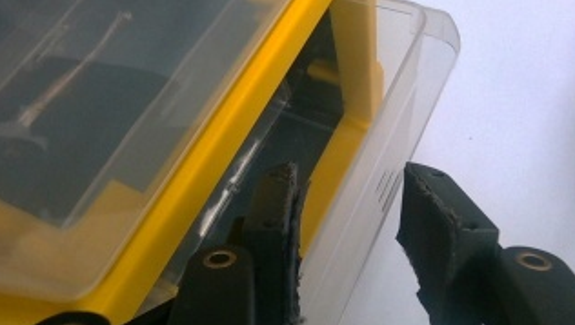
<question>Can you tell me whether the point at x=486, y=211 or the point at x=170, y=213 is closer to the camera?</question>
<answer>The point at x=170, y=213.</answer>
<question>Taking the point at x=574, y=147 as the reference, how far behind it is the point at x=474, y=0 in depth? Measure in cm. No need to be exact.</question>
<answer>Roughly 6cm.</answer>
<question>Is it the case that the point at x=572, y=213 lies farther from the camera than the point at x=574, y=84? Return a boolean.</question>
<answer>False</answer>
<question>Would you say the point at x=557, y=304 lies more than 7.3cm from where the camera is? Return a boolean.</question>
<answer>False</answer>
